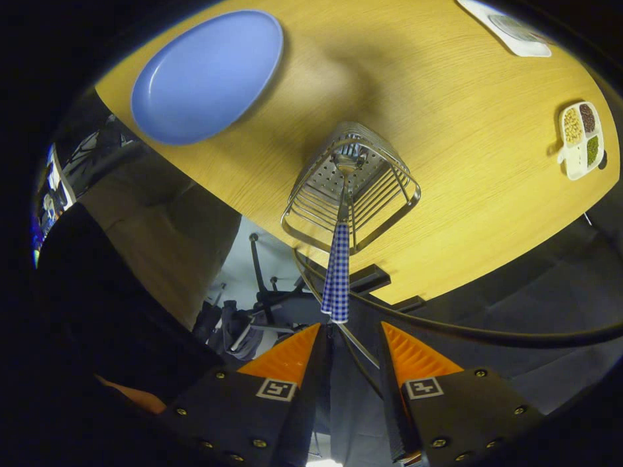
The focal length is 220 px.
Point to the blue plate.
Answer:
(208, 77)

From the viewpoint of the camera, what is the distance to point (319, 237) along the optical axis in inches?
12.42

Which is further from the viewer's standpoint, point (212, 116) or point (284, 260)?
point (284, 260)

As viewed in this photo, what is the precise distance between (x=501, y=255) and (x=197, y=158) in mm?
521

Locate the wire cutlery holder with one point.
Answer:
(354, 189)

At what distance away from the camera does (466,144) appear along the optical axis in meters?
0.174

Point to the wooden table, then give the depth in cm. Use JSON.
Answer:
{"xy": [467, 159], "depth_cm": 18.7}

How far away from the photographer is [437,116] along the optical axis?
16.2 cm

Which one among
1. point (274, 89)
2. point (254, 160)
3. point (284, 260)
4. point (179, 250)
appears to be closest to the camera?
point (274, 89)

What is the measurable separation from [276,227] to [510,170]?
1.100 ft

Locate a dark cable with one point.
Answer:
(486,335)

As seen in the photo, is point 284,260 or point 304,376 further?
point 284,260

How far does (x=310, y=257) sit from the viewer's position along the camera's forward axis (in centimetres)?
35.4

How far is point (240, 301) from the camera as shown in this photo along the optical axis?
1757 mm

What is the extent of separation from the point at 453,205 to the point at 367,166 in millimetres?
130

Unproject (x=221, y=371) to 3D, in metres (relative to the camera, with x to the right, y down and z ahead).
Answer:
(-0.043, 0.066, 0.069)

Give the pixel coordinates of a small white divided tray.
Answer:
(580, 141)

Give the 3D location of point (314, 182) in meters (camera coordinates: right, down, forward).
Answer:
(0.002, -0.066, 0.239)

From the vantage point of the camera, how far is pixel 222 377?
0.064 m

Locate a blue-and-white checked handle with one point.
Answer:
[337, 279]

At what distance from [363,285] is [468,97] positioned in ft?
1.204

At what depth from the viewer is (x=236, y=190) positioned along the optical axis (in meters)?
0.271

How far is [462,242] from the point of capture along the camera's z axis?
279 mm
